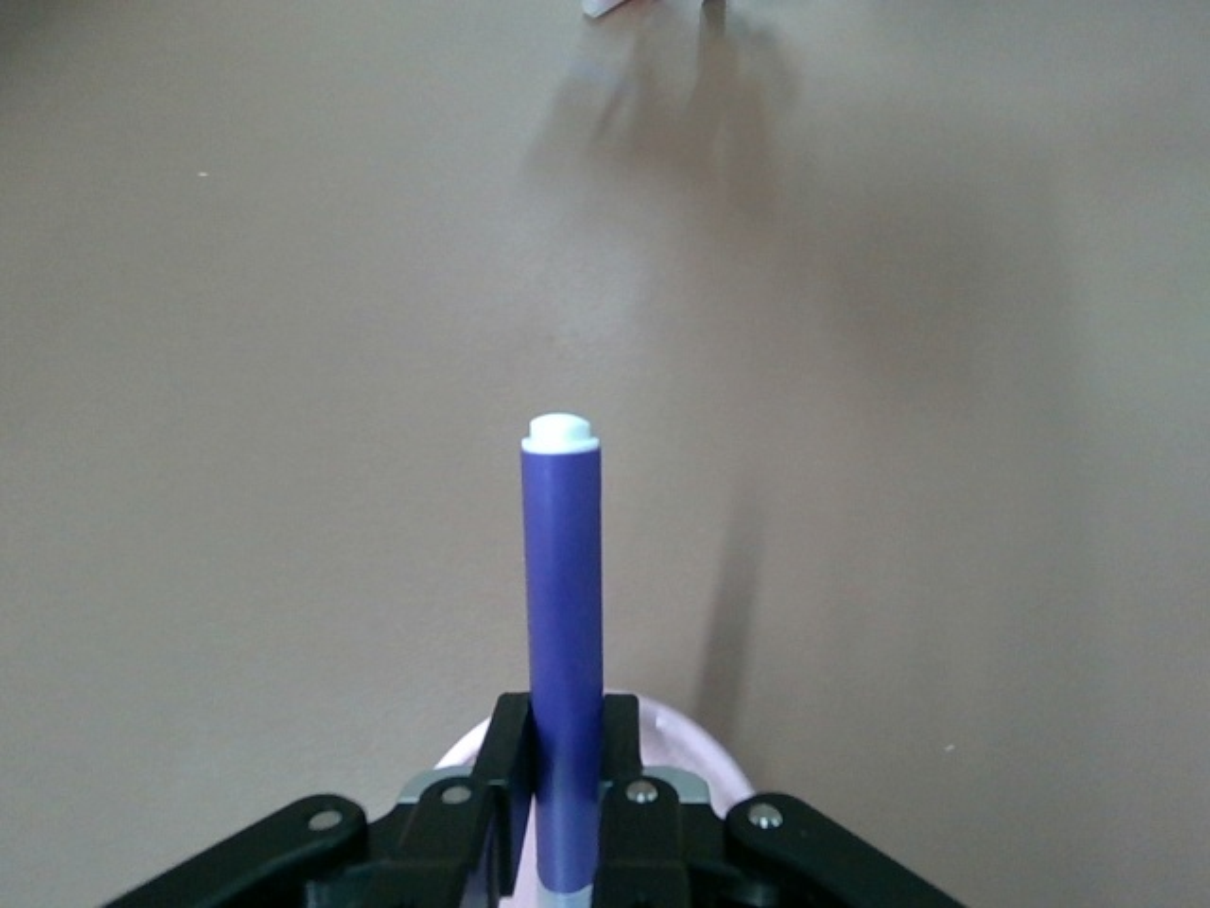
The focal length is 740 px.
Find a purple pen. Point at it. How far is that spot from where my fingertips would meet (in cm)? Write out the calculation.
Where the fingertips would meet: at (564, 739), depth ≈ 16.4 cm
Purple pen: at (560, 453), depth ≈ 13.2 cm
Ahead = object depth - fingertip depth = 13.2 - 16.4 = -3.2 cm
Right of the fingertips ≈ 0.1 cm
Down from the fingertips ≈ -6.4 cm
Straight-line distance = sqrt(ahead^2 + right^2 + down^2) = sqrt((-3.2)^2 + 0.1^2 + (-6.4)^2) = 7.2 cm
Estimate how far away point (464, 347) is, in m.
0.36
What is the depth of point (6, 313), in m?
0.37
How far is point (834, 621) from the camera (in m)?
0.29
